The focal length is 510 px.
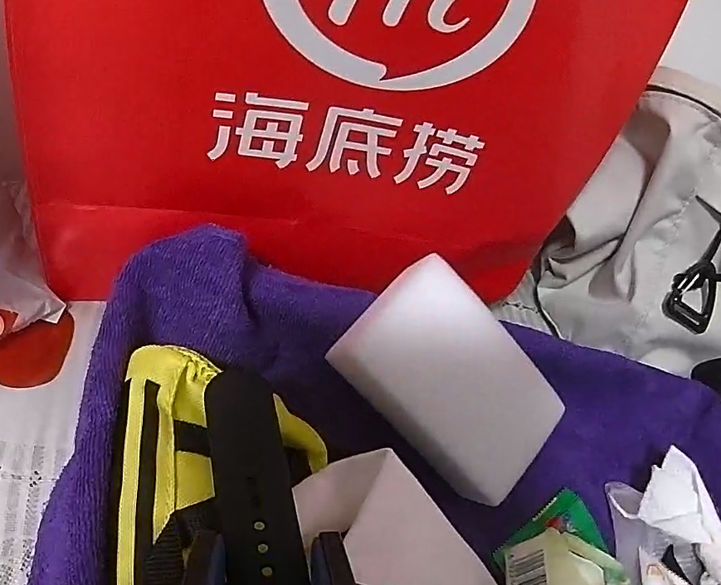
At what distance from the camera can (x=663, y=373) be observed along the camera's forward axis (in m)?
0.258

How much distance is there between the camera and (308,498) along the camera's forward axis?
5.44 inches

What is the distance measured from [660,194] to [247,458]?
236 mm

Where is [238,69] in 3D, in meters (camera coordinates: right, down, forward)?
(-0.033, -0.071, 0.144)

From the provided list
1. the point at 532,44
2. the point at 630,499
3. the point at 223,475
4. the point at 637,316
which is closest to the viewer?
the point at 223,475

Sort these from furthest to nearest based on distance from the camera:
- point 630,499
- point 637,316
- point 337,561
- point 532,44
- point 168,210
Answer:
point 637,316
point 630,499
point 168,210
point 532,44
point 337,561

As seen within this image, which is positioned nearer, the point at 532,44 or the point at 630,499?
the point at 532,44

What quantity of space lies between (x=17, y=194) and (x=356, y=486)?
0.585ft

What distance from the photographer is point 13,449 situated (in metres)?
0.144

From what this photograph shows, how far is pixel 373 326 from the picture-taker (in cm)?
16.6

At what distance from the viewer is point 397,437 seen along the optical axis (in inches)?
7.71

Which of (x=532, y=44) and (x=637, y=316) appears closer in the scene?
(x=532, y=44)

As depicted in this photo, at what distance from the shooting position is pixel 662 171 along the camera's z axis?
0.731ft

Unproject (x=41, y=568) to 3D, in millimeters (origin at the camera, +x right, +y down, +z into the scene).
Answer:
(-83, 70, 100)

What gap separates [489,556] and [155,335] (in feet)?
0.492

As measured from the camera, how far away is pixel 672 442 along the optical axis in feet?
0.834

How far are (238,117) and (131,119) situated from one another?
3.4 centimetres

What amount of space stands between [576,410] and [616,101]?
15.0 centimetres

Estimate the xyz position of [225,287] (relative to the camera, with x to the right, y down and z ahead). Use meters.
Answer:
(-0.045, -0.002, 0.169)

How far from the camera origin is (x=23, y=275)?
0.186 meters

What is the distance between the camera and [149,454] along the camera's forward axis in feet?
0.418

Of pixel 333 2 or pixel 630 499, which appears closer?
pixel 333 2

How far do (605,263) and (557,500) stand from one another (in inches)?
5.17
